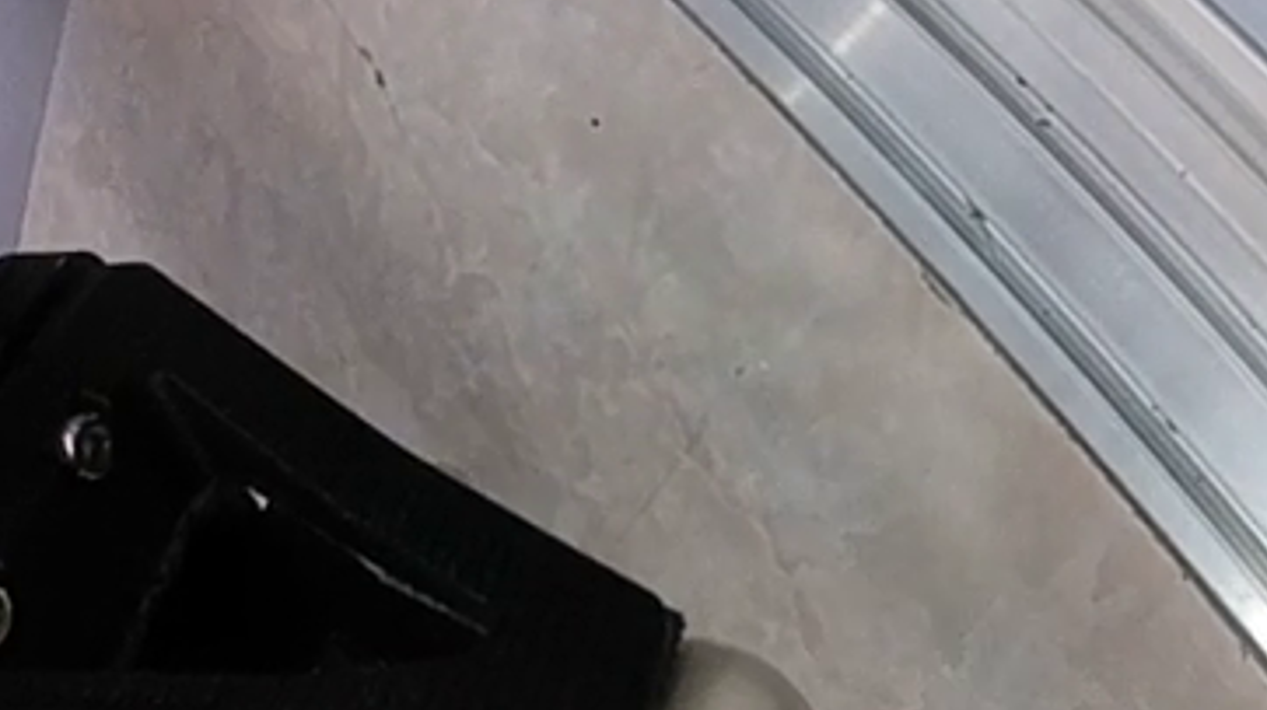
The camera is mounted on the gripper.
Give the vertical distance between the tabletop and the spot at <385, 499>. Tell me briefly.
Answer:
The spot at <385, 499> is 18.1 cm above the tabletop.
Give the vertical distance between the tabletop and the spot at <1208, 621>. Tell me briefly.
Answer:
The spot at <1208, 621> is 0.0 cm above the tabletop.
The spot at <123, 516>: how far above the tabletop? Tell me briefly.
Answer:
The spot at <123, 516> is 20.0 cm above the tabletop.
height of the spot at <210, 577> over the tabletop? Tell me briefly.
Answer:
The spot at <210, 577> is 19.1 cm above the tabletop.
